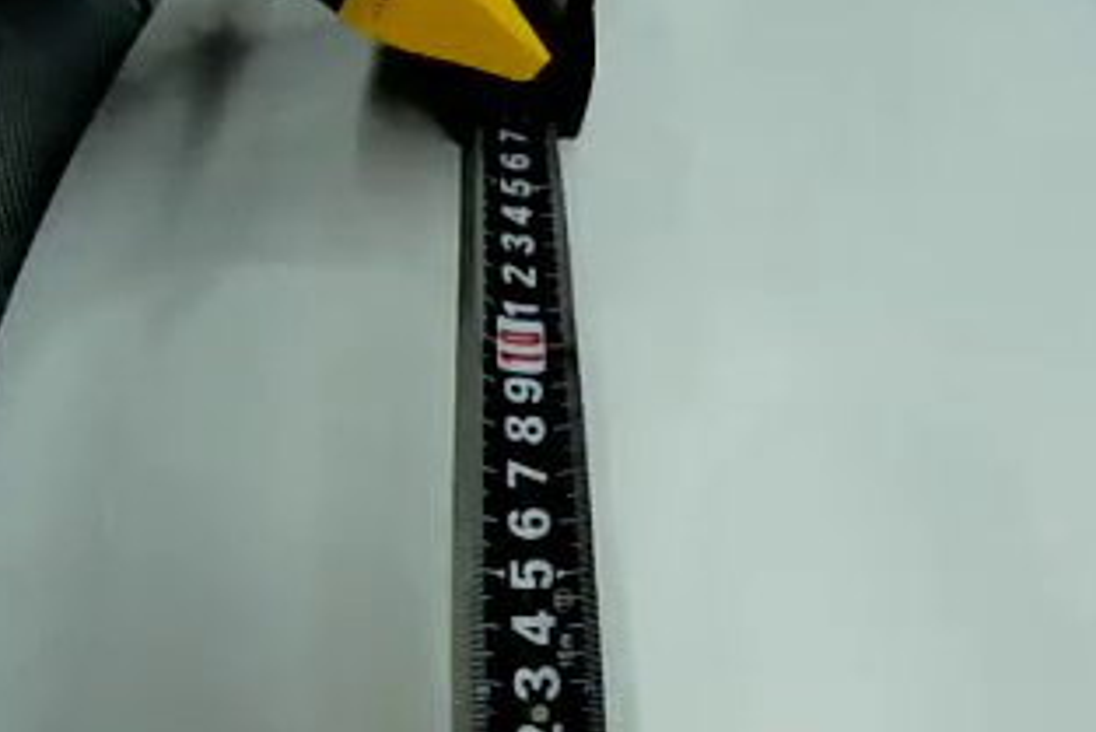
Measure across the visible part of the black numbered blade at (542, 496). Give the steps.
Actual span ~ 2.2 cm
Edge pixels: (463, 498), (586, 495)
Span in the image = sqrt((586 - 463)**2 + (498 - 495)**2) = 123 px
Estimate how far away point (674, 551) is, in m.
0.151
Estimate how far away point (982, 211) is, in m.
0.192
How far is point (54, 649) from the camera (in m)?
0.143
